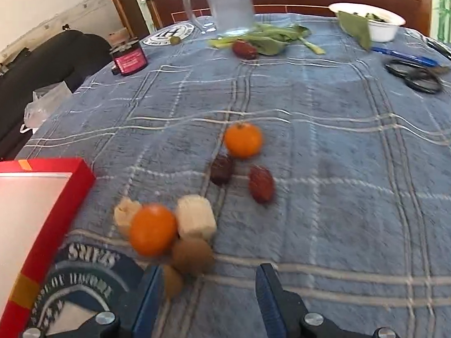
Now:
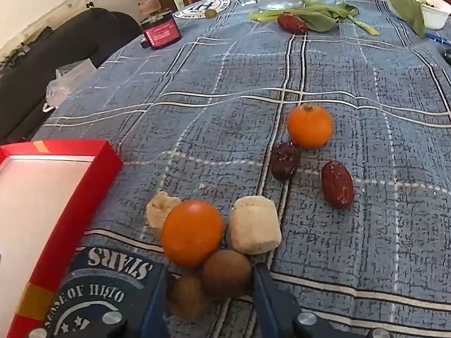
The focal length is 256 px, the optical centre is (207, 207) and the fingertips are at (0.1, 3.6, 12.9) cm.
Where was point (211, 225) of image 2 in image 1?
[167, 223]
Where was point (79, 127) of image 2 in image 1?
[57, 148]
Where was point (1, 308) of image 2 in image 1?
out of view
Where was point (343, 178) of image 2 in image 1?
[265, 180]
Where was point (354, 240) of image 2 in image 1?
[276, 226]
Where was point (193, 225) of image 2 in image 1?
[154, 224]
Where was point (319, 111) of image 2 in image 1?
[250, 128]
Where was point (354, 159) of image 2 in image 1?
[281, 164]
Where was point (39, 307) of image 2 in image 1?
[28, 295]
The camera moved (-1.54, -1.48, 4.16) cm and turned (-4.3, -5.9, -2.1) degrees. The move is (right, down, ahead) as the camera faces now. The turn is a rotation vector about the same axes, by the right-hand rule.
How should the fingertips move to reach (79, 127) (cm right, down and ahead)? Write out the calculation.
Match in image 1: (57, 148)
Lens distortion: too large to triangulate
Depth by eye ≈ 28.0 cm
Right of the camera ≈ -16.1 cm
Down from the camera ≈ -10.1 cm
Offset = (right, down, depth) - fingertips = (-16.1, -10.1, 28.0) - (0.1, 3.6, 12.9) = (-16.2, -13.7, 15.1) cm
Between the fingers? no
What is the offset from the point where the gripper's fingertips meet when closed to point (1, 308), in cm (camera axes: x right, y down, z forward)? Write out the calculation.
Match in image 1: out of view, so can't triangulate
Depth by eye ≈ 15.6 cm
Right of the camera ≈ -18.2 cm
Down from the camera ≈ 8.8 cm
Offset = (right, down, depth) - fingertips = (-18.2, 8.8, 15.6) - (0.1, 3.6, 12.9) = (-18.3, 5.2, 2.7) cm
Between the fingers? no
